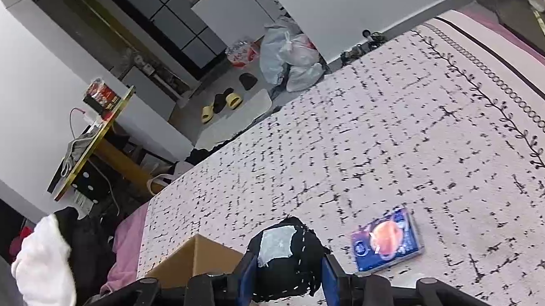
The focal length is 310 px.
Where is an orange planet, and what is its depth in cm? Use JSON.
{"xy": [386, 235], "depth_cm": 30.6}
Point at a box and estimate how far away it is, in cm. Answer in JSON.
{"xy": [199, 256], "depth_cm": 33.4}
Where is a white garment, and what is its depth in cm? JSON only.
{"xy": [42, 272], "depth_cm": 69.3}
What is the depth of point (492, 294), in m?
0.220
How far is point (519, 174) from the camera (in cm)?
25.7
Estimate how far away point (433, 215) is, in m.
0.302
